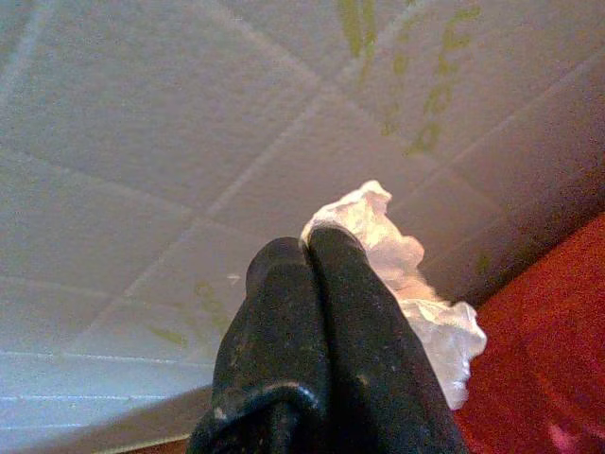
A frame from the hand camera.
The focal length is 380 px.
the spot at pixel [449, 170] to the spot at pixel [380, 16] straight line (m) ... 0.134
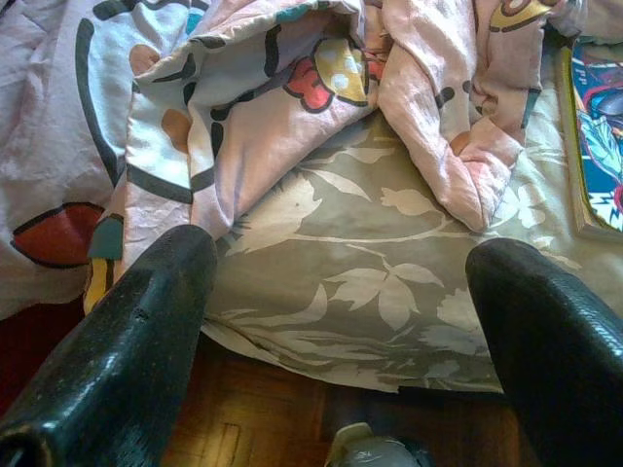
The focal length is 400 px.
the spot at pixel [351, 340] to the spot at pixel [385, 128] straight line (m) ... 0.188
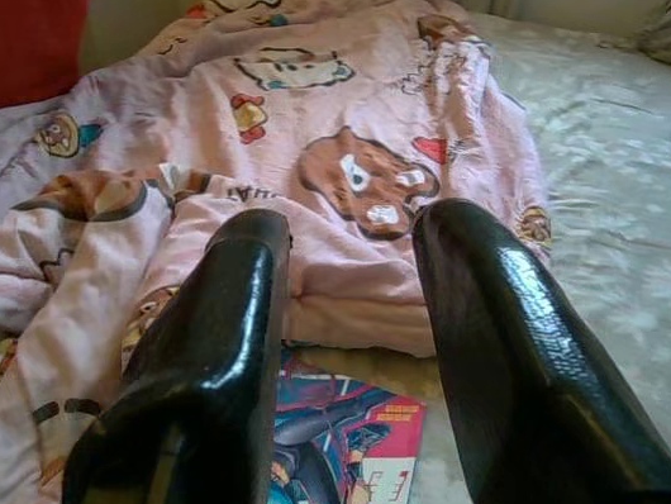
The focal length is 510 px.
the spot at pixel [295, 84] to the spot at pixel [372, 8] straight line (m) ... 0.352
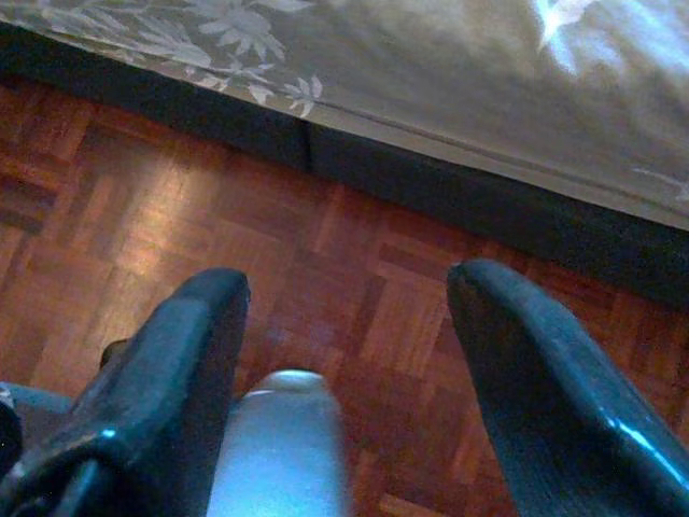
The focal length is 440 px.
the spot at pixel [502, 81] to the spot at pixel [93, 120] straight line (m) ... 0.628
